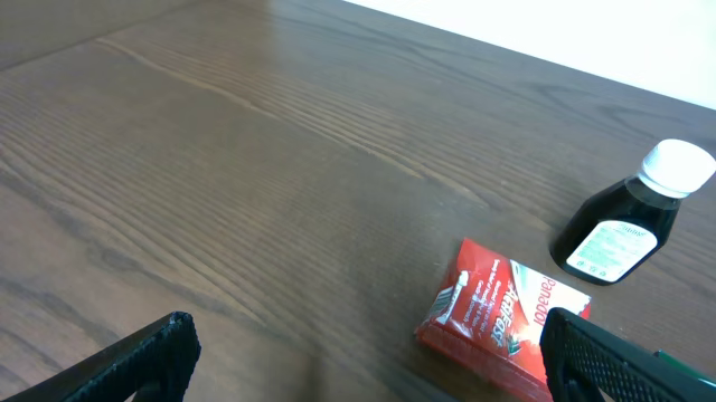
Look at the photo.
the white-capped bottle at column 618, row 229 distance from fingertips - 21.6 centimeters
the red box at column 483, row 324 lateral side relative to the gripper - right
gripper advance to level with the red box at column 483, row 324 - 8.4 centimeters
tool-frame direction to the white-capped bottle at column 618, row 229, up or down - down
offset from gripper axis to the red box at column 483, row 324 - 7.1 centimeters to the right, 8.1 centimeters down
